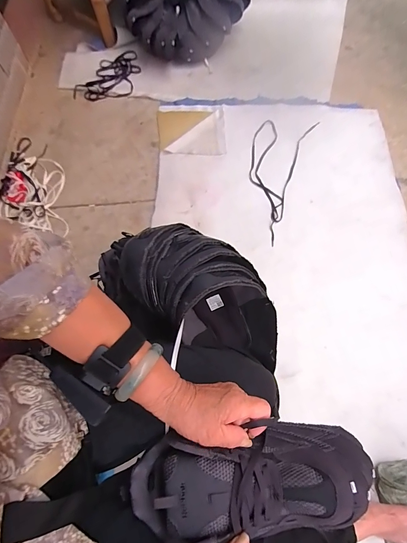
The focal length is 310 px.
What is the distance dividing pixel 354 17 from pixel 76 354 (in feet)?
5.710

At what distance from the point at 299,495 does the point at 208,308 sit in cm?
34.9

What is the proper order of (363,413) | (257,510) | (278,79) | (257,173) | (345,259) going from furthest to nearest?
(278,79) → (257,173) → (345,259) → (363,413) → (257,510)

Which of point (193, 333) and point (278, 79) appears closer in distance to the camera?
point (193, 333)

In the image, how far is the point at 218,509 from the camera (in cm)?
28.3

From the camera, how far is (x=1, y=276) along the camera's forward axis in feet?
0.815

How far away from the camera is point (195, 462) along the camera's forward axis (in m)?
0.308

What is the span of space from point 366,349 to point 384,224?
1.314 feet

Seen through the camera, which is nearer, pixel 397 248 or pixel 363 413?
pixel 363 413

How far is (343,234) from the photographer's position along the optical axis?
0.915 metres

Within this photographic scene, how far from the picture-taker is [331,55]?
4.325ft

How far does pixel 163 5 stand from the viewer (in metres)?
1.250

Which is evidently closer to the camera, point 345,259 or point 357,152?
point 345,259

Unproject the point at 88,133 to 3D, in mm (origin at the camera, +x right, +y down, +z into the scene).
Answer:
(-389, -453, 1199)

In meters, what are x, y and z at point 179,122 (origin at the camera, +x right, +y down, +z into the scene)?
(-0.074, -0.497, 1.193)

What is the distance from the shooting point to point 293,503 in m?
0.284

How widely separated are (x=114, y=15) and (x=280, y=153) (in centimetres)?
79.7

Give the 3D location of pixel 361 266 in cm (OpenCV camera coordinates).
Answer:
(44.9, -0.4, 85.9)

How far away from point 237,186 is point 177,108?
0.413m

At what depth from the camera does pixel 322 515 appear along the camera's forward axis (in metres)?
0.274

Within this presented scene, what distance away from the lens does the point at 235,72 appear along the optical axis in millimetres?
1306

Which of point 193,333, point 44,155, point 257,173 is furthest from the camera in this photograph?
point 44,155

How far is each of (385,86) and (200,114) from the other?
27.47 inches
